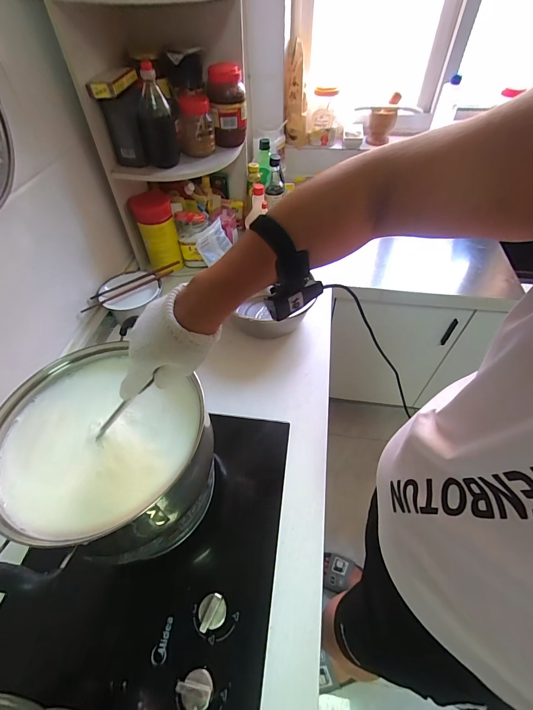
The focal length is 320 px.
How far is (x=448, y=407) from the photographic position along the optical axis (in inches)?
11.97

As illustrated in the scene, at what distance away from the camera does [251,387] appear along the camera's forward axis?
751mm

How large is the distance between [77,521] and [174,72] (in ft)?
2.903

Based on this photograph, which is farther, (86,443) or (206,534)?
(206,534)

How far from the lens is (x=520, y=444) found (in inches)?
8.28

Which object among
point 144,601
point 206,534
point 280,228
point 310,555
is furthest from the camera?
point 206,534

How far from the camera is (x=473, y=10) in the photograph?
4.049 feet

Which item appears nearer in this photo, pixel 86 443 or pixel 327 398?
pixel 86 443

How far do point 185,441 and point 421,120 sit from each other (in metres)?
1.467

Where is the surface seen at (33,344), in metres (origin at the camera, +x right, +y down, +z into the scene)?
(-0.516, -0.023, 0.720)

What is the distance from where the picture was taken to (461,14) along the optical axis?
1214 millimetres

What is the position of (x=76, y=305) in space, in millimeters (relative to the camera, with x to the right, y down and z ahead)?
(-451, -118, 773)

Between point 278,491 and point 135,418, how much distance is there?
1.553ft

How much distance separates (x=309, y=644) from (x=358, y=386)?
3.388ft

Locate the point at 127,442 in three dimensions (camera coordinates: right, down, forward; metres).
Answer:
(-0.189, 0.119, 0.441)

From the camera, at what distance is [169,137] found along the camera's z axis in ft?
2.389

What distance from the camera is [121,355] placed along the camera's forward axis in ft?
1.713

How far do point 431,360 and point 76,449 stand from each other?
1.147 m

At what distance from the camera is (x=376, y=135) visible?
4.027 feet

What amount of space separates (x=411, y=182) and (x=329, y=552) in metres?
1.232

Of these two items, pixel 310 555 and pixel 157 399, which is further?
pixel 310 555

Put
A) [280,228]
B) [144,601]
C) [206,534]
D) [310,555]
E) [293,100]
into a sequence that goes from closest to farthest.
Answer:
1. [280,228]
2. [310,555]
3. [144,601]
4. [206,534]
5. [293,100]

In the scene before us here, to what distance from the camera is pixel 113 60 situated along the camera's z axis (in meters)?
0.683
